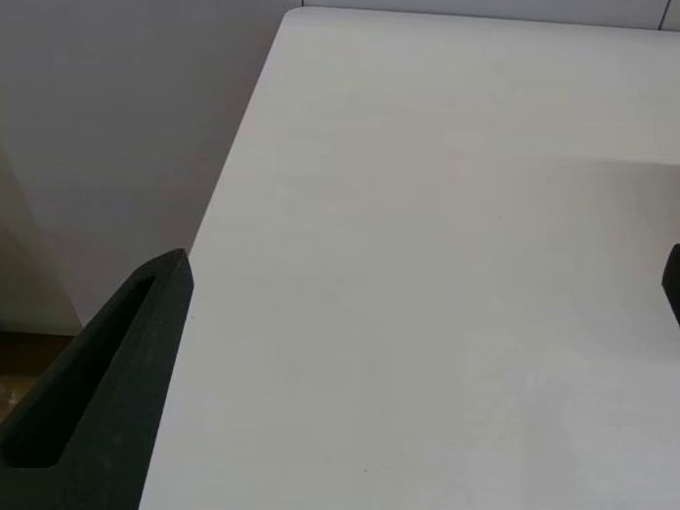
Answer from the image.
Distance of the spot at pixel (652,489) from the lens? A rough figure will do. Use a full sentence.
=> Seen from the camera, the spot at pixel (652,489) lies at a depth of 290 mm.
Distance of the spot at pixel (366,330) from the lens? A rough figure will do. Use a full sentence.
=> Seen from the camera, the spot at pixel (366,330) lies at a depth of 364 mm.
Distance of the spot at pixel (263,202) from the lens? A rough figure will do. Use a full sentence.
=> Seen from the camera, the spot at pixel (263,202) lies at a depth of 450 mm.
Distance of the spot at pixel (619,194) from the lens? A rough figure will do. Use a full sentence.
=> Seen from the camera, the spot at pixel (619,194) lies at a depth of 465 mm.
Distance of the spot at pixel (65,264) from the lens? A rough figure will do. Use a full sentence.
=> Seen from the camera, the spot at pixel (65,264) lies at a depth of 1019 mm.
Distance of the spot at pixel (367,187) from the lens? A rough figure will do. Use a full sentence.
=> Seen from the camera, the spot at pixel (367,187) lies at a depth of 466 mm.
